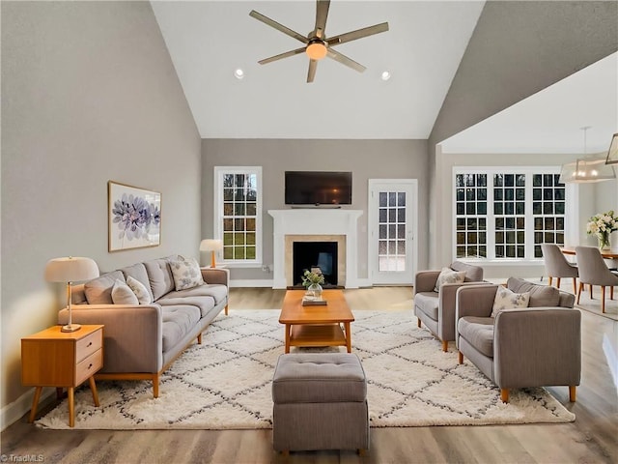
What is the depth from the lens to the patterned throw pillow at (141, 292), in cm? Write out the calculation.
Edges: (130, 275), (148, 304)
True span across the view ≈ 33.3 cm
Span in pixels = √((148 - 130)² + (304 - 275)²) = 34 px
Focal length ≈ 370 px
Distance = focal length · true span / span in pixels = 370 · 33.3 / 34 = 362.4 cm
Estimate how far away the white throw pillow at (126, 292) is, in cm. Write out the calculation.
Edges: (111, 298), (137, 298)
True span across the view ≈ 22.5 cm
Span in pixels = 137 - 111 = 26 px
Distance = focal length · true span / span in pixels = 370 · 22.5 / 26 = 320.2 cm
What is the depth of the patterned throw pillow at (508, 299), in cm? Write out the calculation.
Edges: (493, 302), (529, 302)
True span across the view ≈ 32.4 cm
Span in pixels = 529 - 493 = 36 px
Distance = focal length · true span / span in pixels = 370 · 32.4 / 36 = 333.0 cm
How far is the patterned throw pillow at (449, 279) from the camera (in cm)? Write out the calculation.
Edges: (436, 280), (464, 280)
True span across the view ≈ 32.1 cm
Span in pixels = 464 - 436 = 28 px
Distance = focal length · true span / span in pixels = 370 · 32.1 / 28 = 424.2 cm
